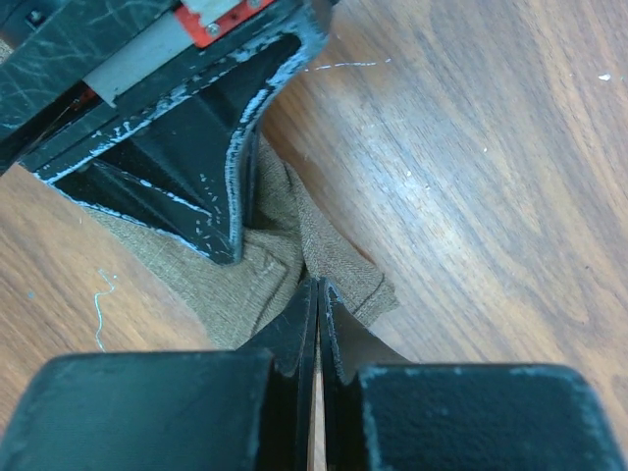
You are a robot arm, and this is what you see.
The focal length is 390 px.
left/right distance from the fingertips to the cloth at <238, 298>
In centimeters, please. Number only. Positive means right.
-3.6
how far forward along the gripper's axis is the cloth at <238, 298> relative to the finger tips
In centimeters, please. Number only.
0.9
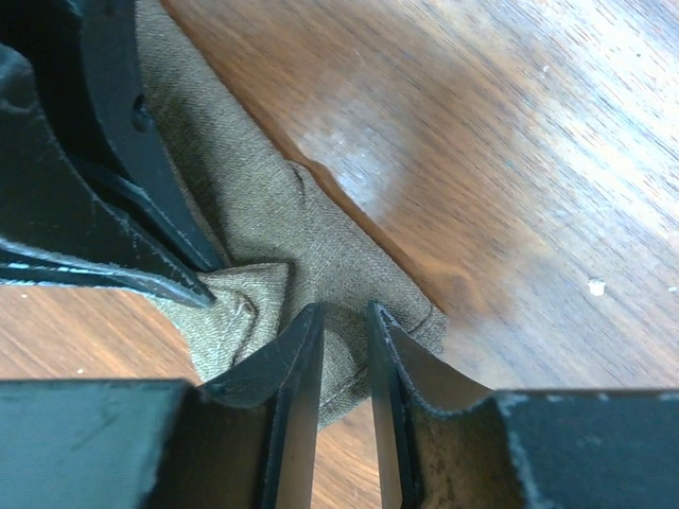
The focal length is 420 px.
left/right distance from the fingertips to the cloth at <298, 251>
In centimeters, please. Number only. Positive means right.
-1.6
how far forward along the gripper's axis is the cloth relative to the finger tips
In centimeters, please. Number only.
1.7
